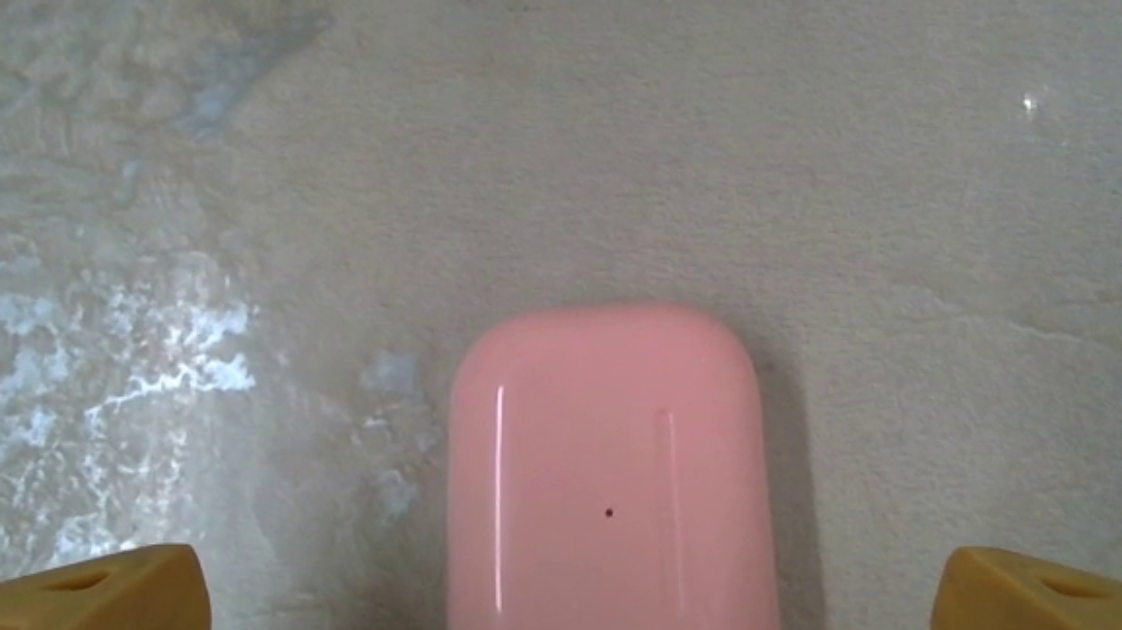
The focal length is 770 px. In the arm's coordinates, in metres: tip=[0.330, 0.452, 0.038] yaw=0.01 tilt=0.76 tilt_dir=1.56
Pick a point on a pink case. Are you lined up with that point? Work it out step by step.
Pink case: at (613, 613)
Going straight down, the gripper lands at: (568, 581)
Offset right in the image ≈ 0.005 m
Offset up in the image ≈ -0.004 m
Image right, in the arm's axes = (cos(yaw), sin(yaw)) = (cos(0.01), sin(0.01)) = (1.000, 0.010)
Image up, in the arm's axes = (-sin(yaw), cos(yaw)) = (-0.010, 1.000)
Move = offset right · image right + offset up · image up = 0.005 · (1.000, 0.010) + (-0.004) · (-0.010, 1.000) = (0.005, -0.004) m
Target = tip + move = (0.330, 0.452) + (0.005, -0.004) = (0.335, 0.448) m
Length of the move = √(0.005² + (-0.004)²) = 0.006 m
Lined up (within 0.02 m)? 0.006 < 0.02, so yes
